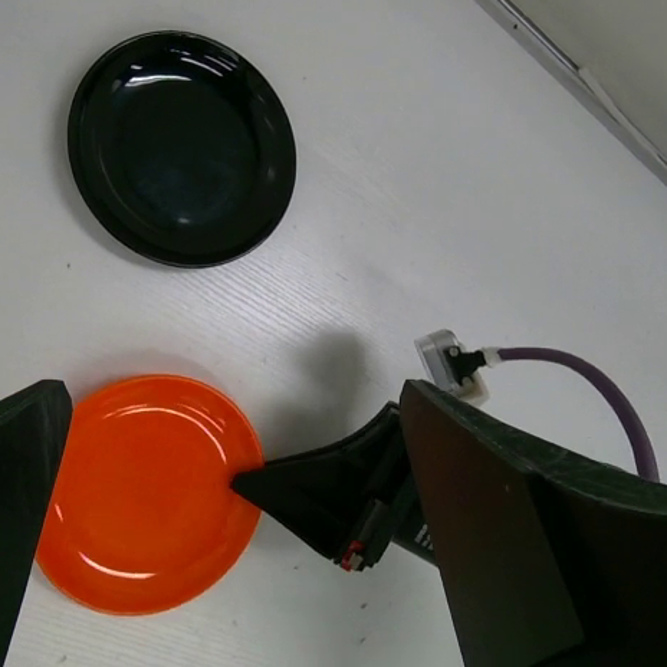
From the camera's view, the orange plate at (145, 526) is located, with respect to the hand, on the left.
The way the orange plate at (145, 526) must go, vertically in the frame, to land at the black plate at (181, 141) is up.
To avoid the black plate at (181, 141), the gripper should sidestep right.
